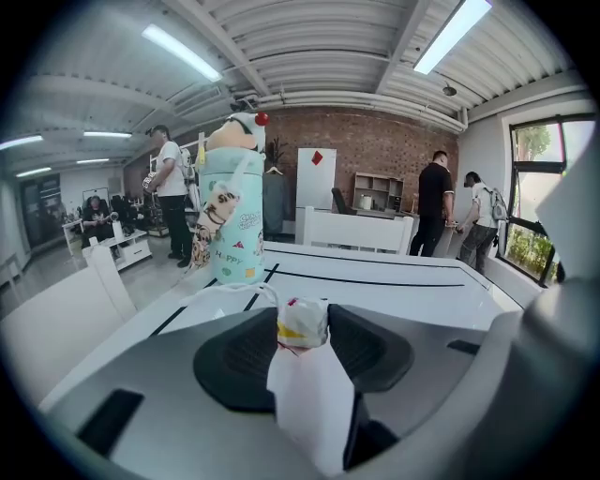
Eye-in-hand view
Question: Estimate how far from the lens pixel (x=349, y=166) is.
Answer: It's 89.3 inches away.

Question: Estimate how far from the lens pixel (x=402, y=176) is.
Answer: It's 84.1 inches away.

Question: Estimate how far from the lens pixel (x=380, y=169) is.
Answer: It's 85.9 inches away.

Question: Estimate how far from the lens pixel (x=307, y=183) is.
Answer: It's 75.3 inches away.

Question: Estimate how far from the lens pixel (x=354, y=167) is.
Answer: It's 88.7 inches away.

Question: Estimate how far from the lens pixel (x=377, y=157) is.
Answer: It's 83.9 inches away.

